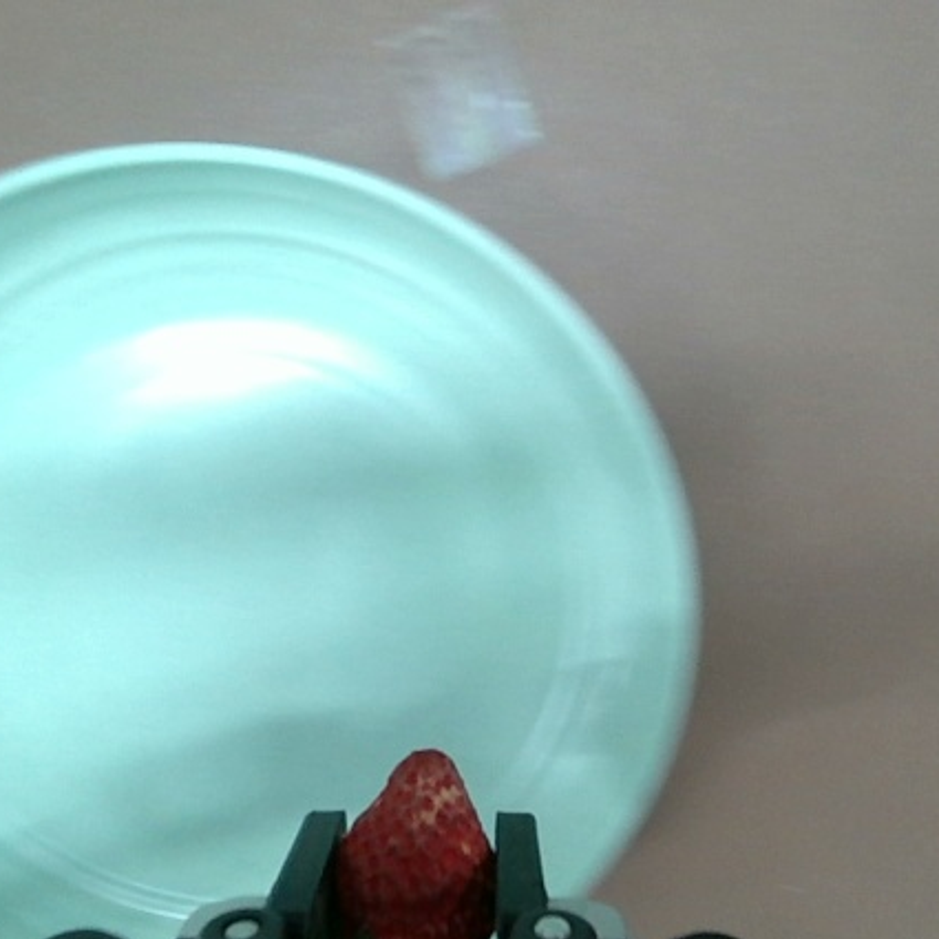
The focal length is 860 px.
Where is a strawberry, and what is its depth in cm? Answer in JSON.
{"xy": [416, 856], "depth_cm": 13.2}
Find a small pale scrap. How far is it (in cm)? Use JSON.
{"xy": [467, 100], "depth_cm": 18.4}
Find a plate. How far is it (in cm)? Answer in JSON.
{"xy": [202, 484], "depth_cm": 19.3}
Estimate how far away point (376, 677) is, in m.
0.21
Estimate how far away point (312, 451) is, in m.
0.19
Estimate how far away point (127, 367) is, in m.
0.19
